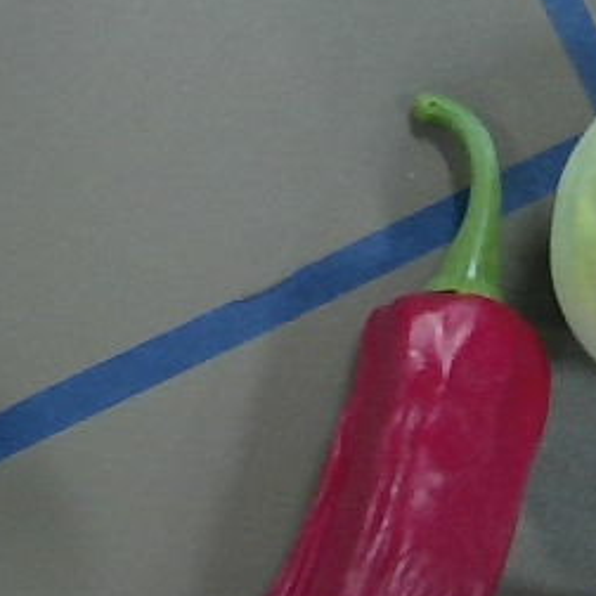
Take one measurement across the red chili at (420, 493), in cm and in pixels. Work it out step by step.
Real size ≈ 4.1 cm
Edge pixels: (328, 461), (513, 526)
Apparent size = sqrt((513 - 328)^2 + (526 - 461)^2) = 196 px
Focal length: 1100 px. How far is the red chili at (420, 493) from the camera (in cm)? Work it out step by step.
Distance = focal length * real size / apparent size = 1100 * 4.1 / 196 = 23.0 cm
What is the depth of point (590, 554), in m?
0.258
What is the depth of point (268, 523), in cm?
25.1
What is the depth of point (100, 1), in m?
0.251
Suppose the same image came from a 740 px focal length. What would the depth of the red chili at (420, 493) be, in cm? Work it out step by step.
Distance = focal length * real size / apparent size = 740 * 4.1 / 196 = 15.5 cm
